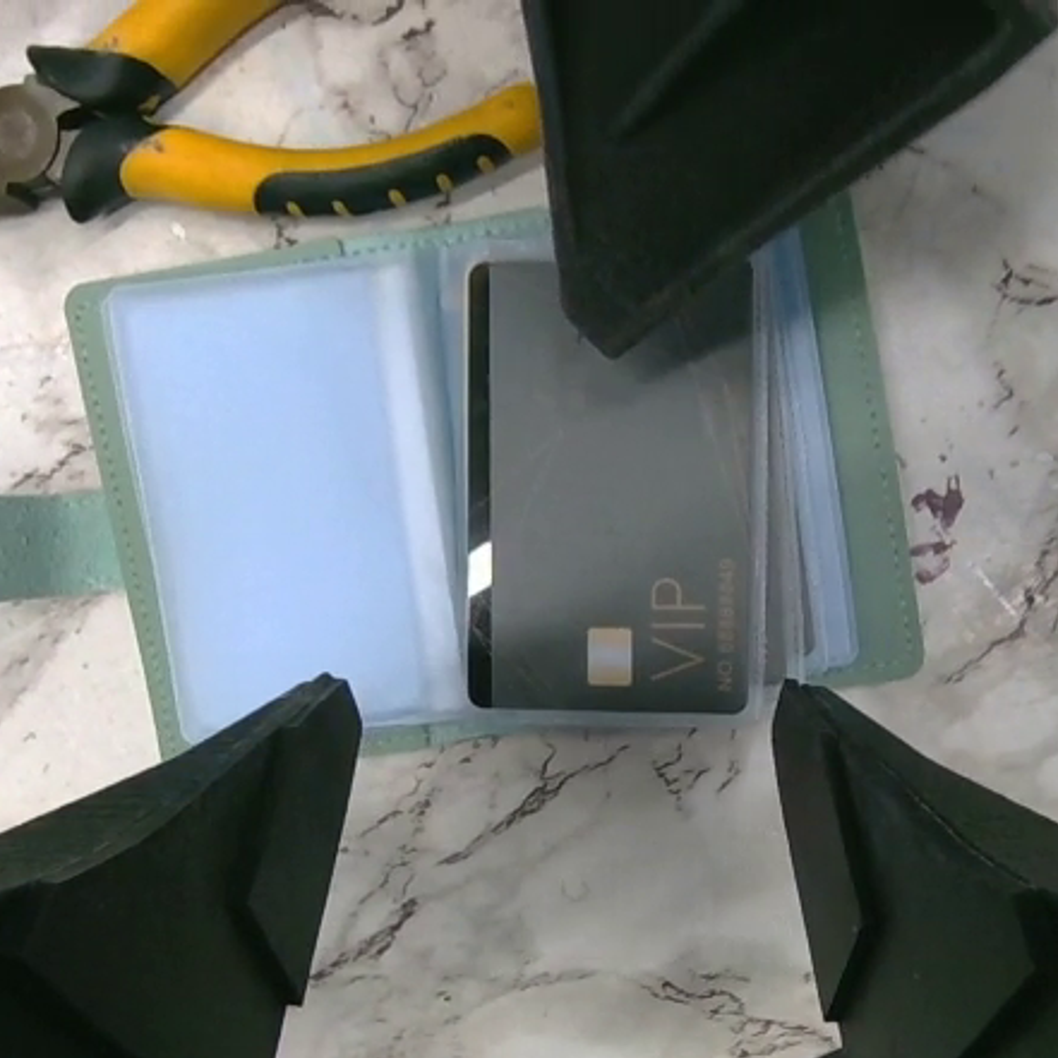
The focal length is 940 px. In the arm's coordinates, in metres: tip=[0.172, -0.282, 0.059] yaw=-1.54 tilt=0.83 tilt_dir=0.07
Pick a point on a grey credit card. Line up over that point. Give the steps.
Grey credit card: at (615, 593)
Going straight down, the gripper lands at: (578, 676)
Gap right in the image ≈ 0.008 m
Gap up in the image ≈ 0.017 m
Image right, in the arm's axes = (cos(yaw), sin(yaw)) = (cos(-1.54), sin(-1.54)) = (0.031, -1.000)
Image up, in the arm's axes = (-sin(yaw), cos(yaw)) = (1.000, 0.031)
Move = gap right × image right + gap up × image up = 0.008 × (0.031, -1.000) + 0.017 × (1.000, 0.031) = (0.017, -0.007) m
Target = tip + move = (0.172, -0.282) + (0.017, -0.007) = (0.189, -0.289) m
Length of the move = √(0.017² + (-0.007)²) = 0.018 m
Lined up already (within 0.02 m)? 0.018 < 0.02, so yes
